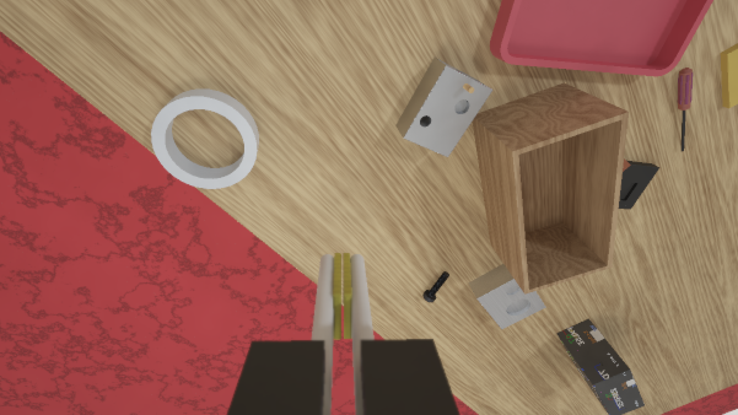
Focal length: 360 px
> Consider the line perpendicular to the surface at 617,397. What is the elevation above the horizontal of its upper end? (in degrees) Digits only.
90
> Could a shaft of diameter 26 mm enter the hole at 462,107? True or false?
false
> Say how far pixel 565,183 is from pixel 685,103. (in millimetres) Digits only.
149
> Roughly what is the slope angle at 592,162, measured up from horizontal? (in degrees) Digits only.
90
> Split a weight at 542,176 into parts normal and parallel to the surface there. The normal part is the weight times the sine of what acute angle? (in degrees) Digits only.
90
